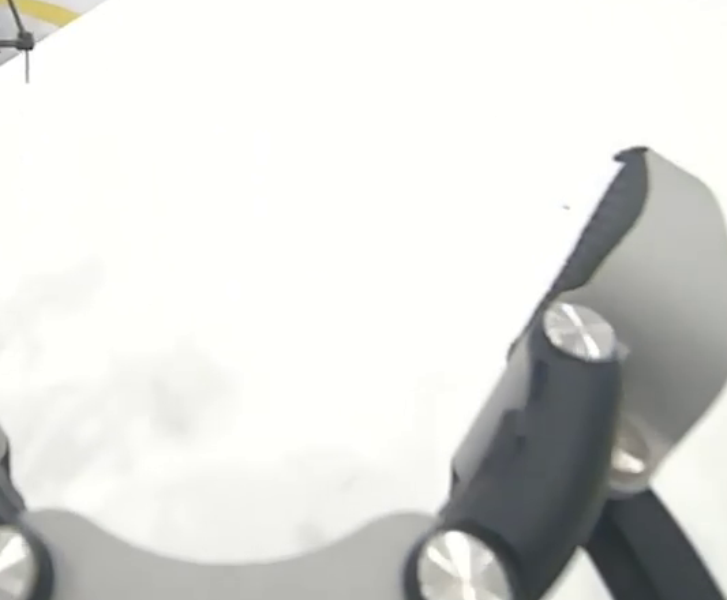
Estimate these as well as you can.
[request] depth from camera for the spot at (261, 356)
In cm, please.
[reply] It's about 32.6 cm away.
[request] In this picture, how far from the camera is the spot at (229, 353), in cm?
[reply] Roughly 33.0 cm.
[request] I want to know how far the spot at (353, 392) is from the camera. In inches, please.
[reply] 12.1 in from the camera.
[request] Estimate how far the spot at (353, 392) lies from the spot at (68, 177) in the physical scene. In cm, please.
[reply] It comes to 28.7 cm.
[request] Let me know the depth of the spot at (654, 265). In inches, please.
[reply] It's 3.5 in away.
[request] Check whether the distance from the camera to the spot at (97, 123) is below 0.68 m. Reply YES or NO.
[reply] YES
